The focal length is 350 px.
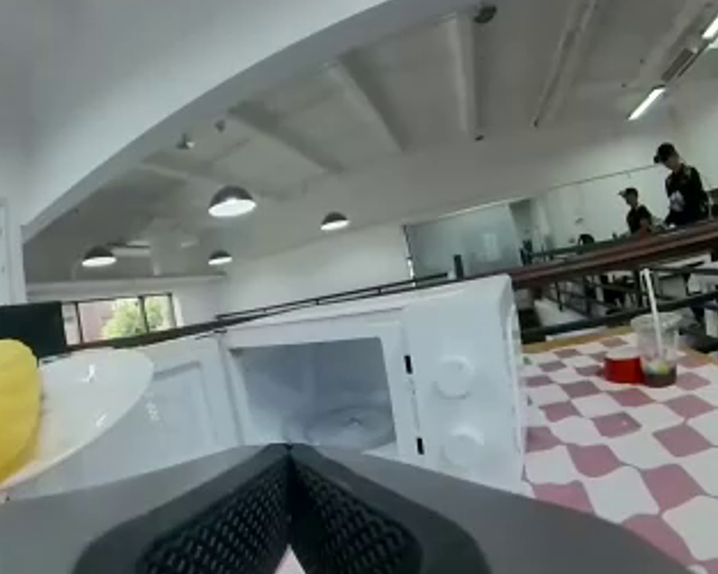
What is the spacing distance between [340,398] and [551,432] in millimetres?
406

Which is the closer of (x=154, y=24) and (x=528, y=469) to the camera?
(x=528, y=469)

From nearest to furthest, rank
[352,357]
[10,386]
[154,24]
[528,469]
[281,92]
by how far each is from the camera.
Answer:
[10,386], [528,469], [352,357], [154,24], [281,92]

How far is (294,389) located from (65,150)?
108.36 inches

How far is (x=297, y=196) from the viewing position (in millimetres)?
5113

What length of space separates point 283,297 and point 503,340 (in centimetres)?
489.5

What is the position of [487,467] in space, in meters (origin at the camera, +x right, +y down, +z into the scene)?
(0.132, 0.179, 0.328)

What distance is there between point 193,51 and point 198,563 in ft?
7.06

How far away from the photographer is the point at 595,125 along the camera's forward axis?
182.81 inches

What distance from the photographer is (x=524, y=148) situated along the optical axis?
16.242 feet

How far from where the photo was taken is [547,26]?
301.3cm

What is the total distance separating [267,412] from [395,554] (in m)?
0.60

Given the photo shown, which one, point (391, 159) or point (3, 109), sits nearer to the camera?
point (3, 109)

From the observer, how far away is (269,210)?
202.92 inches

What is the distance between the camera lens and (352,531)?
80 millimetres

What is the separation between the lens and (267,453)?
99 mm

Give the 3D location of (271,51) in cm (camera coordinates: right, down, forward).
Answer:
(-37.2, -109.8, 137.7)

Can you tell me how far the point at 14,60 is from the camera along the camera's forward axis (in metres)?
1.62

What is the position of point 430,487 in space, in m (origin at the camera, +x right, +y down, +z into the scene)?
(0.020, 0.052, 0.086)

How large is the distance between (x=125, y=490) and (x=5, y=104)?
4.05 m

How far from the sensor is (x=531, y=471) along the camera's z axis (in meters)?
0.43

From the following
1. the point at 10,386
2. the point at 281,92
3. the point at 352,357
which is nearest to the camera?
the point at 10,386

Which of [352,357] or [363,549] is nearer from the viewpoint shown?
[363,549]
